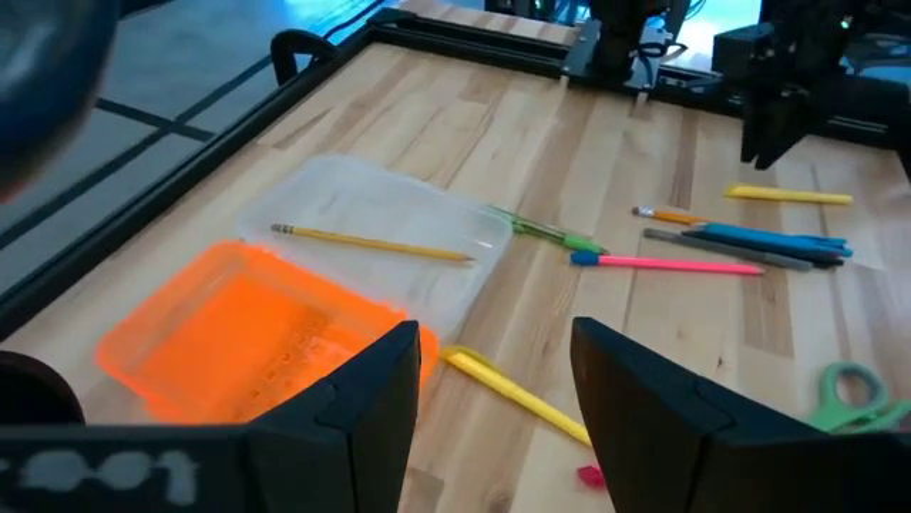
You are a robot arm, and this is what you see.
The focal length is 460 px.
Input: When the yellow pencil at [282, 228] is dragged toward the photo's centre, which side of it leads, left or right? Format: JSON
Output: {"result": "right"}
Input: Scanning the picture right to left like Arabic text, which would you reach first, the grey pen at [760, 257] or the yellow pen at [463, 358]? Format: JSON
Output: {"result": "the grey pen"}
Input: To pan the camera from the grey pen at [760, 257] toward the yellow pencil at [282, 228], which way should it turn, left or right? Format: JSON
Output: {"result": "left"}
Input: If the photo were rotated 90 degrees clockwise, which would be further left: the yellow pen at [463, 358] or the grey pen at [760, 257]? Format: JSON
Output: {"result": "the yellow pen"}
